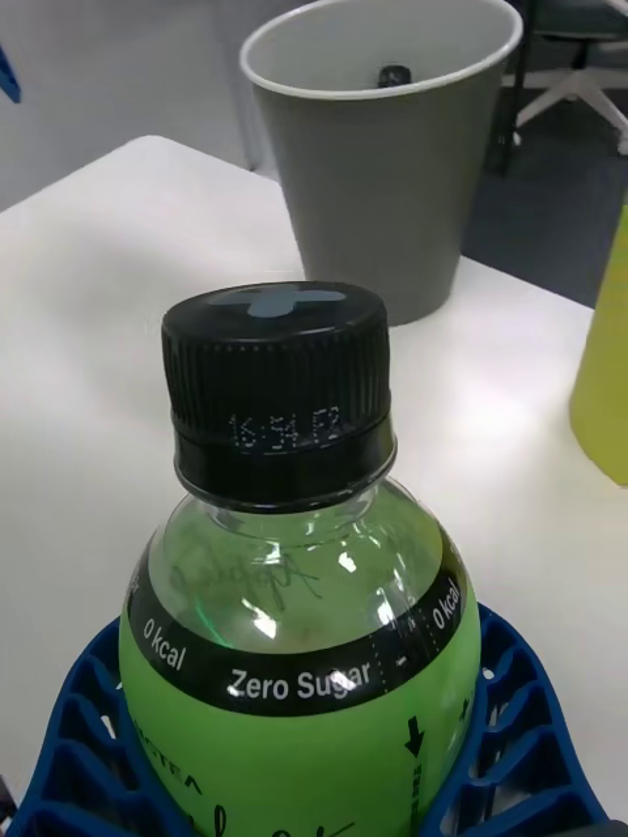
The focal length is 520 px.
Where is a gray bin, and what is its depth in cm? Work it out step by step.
Pixel: (391, 192)
Edges: (262, 110), (479, 170)
Size in pixels = √((479 - 262)² + (170 - 110)²) = 225 px
Real size ≈ 17.7 cm
Depth = focal length × real size / size in pixels = 520 × 17.7 / 225 = 40.9 cm
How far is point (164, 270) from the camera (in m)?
0.624
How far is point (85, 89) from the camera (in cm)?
150.4
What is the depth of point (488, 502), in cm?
39.5
